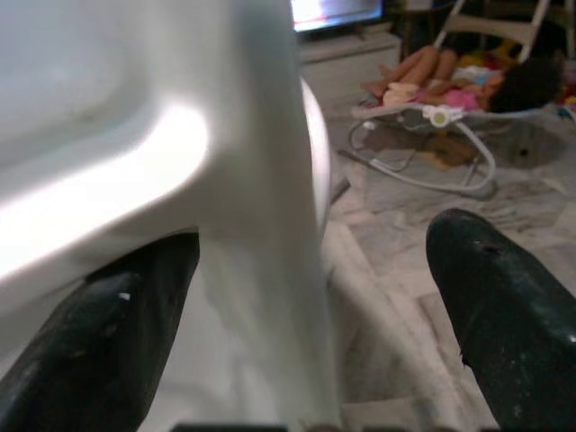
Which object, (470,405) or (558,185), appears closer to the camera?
(470,405)

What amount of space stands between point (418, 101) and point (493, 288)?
1.29 meters

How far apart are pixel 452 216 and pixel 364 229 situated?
106.2 cm

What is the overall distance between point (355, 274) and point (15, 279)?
994 millimetres

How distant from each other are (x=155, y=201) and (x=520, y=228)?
4.029 feet

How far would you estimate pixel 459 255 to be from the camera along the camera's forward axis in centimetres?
8.4

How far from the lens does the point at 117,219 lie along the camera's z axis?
7.0 centimetres

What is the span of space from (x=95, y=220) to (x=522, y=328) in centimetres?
8.0

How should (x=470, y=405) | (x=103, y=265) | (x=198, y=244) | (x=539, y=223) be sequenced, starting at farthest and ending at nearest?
(x=539, y=223) → (x=470, y=405) → (x=198, y=244) → (x=103, y=265)

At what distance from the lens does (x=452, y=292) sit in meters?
0.09

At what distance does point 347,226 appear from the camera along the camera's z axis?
116.7 centimetres

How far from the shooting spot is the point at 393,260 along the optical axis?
104.5cm

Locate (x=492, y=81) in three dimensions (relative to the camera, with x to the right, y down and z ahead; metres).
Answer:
(0.629, -0.422, 1.140)

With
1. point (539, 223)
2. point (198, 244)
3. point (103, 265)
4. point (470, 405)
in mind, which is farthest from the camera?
point (539, 223)

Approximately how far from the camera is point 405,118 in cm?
125.7

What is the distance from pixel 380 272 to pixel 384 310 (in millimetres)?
121

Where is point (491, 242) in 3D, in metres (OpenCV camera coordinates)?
(0.042, 0.005, 0.076)

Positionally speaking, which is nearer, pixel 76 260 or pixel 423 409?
pixel 76 260

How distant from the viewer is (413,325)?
0.90 m

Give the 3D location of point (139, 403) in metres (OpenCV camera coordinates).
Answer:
(-0.029, 0.036, 0.069)

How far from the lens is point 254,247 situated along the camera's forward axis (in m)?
0.11

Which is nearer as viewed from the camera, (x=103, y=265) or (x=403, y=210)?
(x=103, y=265)

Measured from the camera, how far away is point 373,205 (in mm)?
1225
